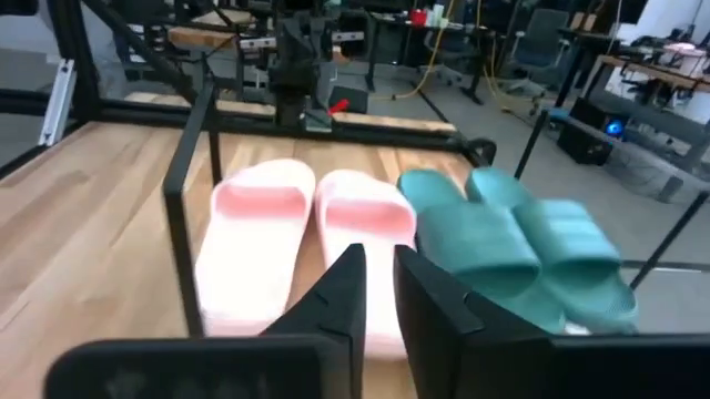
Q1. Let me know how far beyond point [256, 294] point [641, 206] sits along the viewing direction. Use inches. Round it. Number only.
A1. 92

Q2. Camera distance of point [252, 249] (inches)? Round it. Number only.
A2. 13

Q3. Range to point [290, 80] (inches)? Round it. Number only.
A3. 26

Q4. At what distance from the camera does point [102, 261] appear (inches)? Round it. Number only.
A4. 15

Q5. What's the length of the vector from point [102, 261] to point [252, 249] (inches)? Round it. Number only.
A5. 7

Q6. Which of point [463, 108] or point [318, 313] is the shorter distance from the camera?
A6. point [318, 313]

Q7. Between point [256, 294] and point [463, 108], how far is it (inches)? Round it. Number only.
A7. 164

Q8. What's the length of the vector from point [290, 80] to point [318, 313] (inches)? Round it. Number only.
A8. 25

